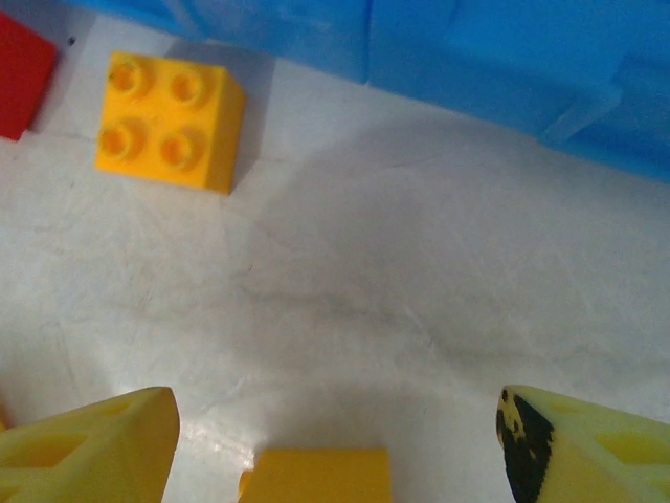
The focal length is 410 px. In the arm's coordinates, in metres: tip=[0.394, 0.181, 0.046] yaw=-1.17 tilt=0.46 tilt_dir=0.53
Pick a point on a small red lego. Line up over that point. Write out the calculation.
Small red lego: pixel (26, 55)
Where the gripper would land: (342, 369)
Error right in the picture ≈ -0.086 m
Error up in the picture ≈ 0.091 m
Picture right, in the arm's axes = (cos(yaw), sin(yaw)) = (cos(-1.17), sin(-1.17)) = (0.390, -0.921)
Picture up, in the arm's axes = (-sin(yaw), cos(yaw)) = (0.921, 0.390)
Move = error right × picture right + error up × picture up = -0.086 × (0.390, -0.921) + 0.091 × (0.921, 0.390) = (0.050, 0.115) m
Target = tip + move = (0.394, 0.181) + (0.050, 0.115) = (0.444, 0.296) m
Distance to move = √(0.050² + 0.115²) = 0.125 m
Lined up before the move (within 0.02 m)? 0.125 ≥ 0.02, so no
